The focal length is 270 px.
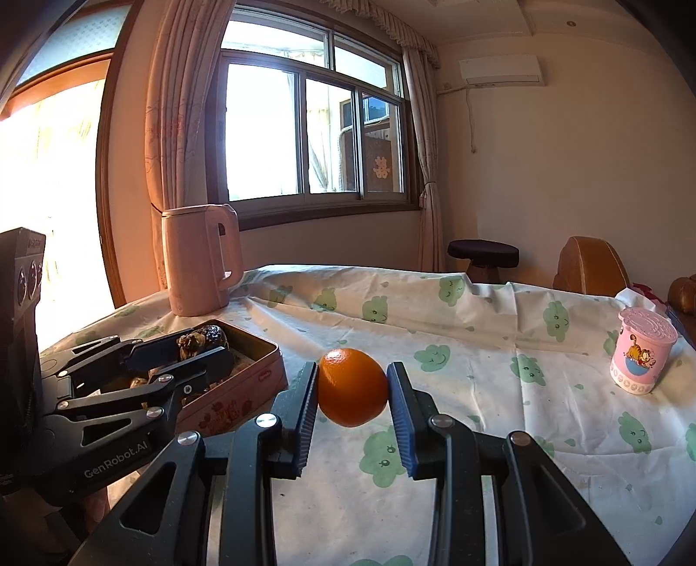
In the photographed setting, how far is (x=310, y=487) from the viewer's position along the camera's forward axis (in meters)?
0.16

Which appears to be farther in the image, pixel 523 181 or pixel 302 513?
pixel 523 181

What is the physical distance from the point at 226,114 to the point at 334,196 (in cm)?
88.9

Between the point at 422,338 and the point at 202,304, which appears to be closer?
the point at 422,338

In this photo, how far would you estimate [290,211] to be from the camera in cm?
141.4

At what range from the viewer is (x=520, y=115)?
5.160ft

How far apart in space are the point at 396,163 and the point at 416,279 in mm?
2093

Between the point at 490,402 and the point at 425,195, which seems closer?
the point at 490,402

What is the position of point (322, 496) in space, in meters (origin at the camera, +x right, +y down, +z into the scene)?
(-0.020, 0.143, 0.155)

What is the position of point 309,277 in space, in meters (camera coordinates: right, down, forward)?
(-0.077, -0.043, 0.498)

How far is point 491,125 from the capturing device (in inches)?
71.06

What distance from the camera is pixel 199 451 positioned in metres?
0.06

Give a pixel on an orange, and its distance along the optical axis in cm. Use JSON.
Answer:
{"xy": [352, 387], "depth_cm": 10.7}

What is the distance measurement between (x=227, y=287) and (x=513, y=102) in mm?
2661

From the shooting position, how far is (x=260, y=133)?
123.5 centimetres

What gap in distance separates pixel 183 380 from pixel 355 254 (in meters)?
1.77

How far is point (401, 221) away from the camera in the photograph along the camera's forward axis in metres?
2.15

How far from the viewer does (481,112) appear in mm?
1809
